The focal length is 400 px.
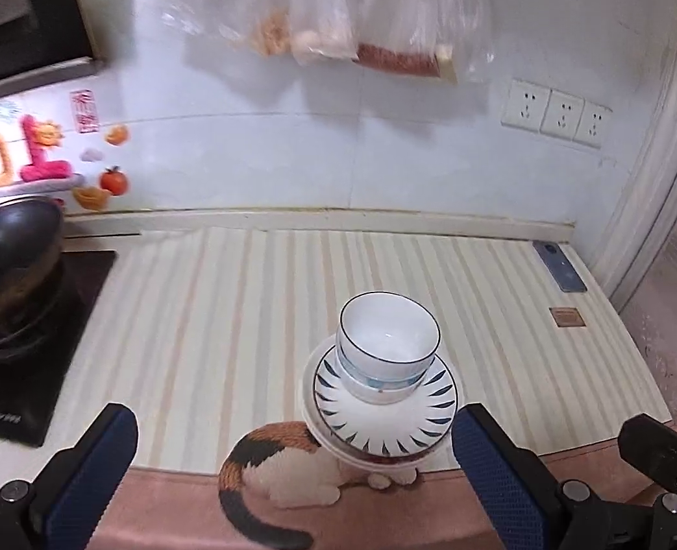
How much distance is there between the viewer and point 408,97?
59.6 centimetres

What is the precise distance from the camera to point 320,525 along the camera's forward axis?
36.2 centimetres

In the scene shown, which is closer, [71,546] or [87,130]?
[71,546]

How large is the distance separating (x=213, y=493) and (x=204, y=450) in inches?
2.23

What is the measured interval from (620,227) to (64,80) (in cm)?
104.3

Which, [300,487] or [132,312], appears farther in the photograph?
[132,312]

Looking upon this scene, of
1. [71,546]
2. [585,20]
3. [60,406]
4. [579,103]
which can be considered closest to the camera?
[71,546]

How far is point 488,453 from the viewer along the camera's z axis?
91 mm

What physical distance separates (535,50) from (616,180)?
37.0 centimetres

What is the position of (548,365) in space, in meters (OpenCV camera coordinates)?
(0.338, 0.138, 0.558)

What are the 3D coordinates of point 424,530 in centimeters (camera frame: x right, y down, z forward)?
(10.3, 27.9, 36.7)

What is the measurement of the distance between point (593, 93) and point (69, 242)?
1072mm

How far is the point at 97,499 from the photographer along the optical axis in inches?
2.89

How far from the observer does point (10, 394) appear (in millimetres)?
398

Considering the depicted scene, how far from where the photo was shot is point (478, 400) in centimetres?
50.2

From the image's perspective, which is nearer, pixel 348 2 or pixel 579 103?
pixel 348 2

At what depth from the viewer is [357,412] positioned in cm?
44.6

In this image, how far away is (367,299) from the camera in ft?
1.480

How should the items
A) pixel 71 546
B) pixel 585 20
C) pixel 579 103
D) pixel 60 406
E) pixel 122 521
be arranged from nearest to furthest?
1. pixel 71 546
2. pixel 122 521
3. pixel 60 406
4. pixel 585 20
5. pixel 579 103

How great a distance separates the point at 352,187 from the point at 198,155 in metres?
0.276

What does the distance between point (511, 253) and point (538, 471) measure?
762mm

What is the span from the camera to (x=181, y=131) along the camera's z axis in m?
0.594

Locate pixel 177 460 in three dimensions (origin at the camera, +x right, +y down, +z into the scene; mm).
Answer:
(-181, 215, 394)
